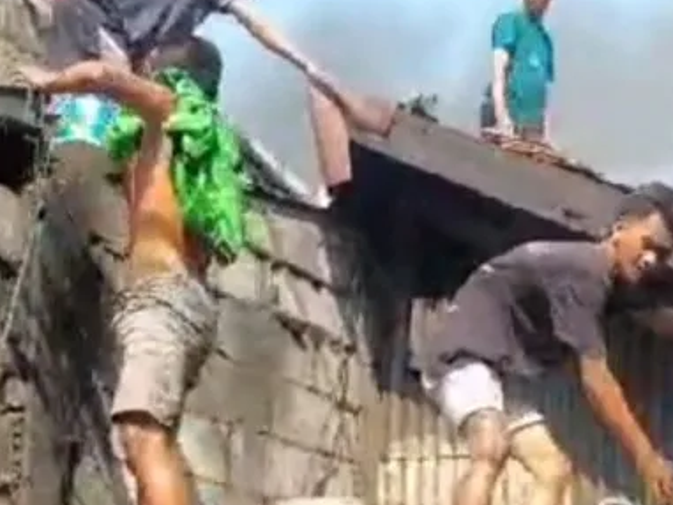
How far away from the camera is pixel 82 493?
27.5 feet

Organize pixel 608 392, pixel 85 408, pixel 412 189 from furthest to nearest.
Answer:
pixel 412 189 → pixel 85 408 → pixel 608 392

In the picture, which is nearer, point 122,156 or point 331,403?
point 122,156

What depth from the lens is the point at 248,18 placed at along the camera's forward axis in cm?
825

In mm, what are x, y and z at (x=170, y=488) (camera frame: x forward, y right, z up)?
(6868, -510, -725)

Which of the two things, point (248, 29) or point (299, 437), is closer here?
point (248, 29)

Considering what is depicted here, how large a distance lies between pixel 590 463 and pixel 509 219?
113 centimetres

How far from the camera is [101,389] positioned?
8514 millimetres

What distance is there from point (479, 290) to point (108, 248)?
1.87 meters

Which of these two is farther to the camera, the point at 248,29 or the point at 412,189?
the point at 412,189

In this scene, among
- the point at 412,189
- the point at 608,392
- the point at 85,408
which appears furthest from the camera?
the point at 412,189

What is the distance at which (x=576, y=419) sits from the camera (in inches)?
384

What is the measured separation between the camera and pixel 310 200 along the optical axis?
999 cm

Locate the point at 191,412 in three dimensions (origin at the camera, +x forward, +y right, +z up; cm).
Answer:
(902, -58, -65)

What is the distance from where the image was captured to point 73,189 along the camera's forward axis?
8.46 m

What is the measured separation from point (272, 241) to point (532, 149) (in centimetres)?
119

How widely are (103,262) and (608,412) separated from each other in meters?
2.40

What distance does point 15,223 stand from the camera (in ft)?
26.7

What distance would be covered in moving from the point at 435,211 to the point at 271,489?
1472mm

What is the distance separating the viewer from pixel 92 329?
28.1ft

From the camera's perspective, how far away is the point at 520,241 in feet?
31.7

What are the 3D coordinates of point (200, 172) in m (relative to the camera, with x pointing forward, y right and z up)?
(7.31, -0.44, 0.26)

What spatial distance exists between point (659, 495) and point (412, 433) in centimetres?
323
